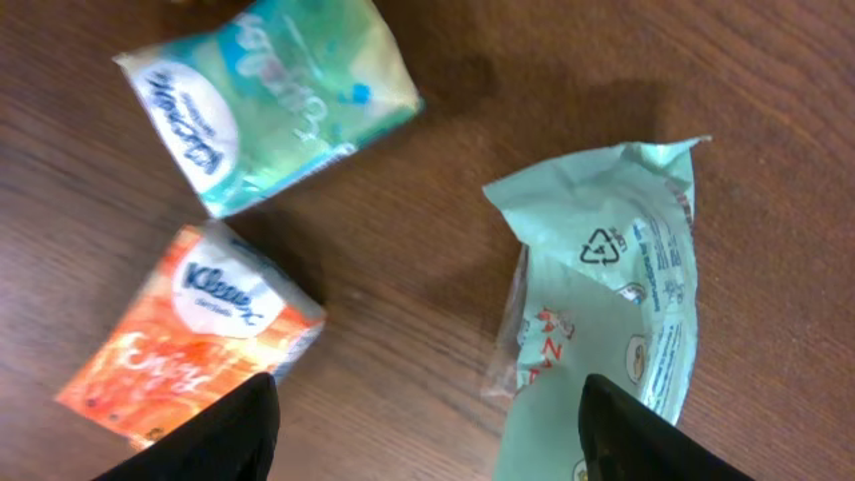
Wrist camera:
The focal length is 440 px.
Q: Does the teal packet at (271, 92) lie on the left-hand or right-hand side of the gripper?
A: left
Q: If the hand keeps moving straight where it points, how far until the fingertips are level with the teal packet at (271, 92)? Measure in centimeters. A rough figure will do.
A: 5
